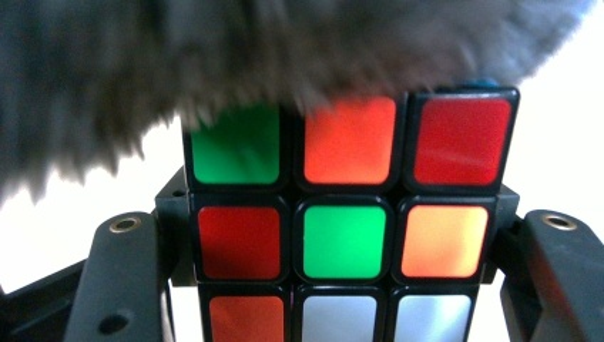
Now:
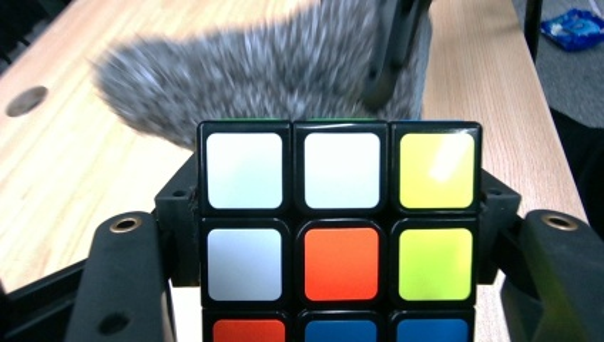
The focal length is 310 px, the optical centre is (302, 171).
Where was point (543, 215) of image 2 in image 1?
on the gripper
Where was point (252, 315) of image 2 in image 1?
moved
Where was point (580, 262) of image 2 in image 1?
on the gripper
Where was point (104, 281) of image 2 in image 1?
on the gripper
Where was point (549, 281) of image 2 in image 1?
on the gripper
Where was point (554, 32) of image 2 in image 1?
out of view
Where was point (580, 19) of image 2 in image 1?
out of view
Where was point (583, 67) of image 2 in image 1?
out of view
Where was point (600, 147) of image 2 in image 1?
out of view
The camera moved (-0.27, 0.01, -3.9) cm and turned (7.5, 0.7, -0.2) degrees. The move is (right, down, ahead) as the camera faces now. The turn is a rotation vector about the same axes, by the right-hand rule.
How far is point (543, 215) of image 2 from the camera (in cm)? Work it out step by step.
Same point in image 1: it moves with the camera, so can't triangulate
Depth ≈ 7.0 cm
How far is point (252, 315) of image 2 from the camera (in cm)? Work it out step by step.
Same point in image 1: it moved, so can't triangulate
Depth ≈ 7.3 cm
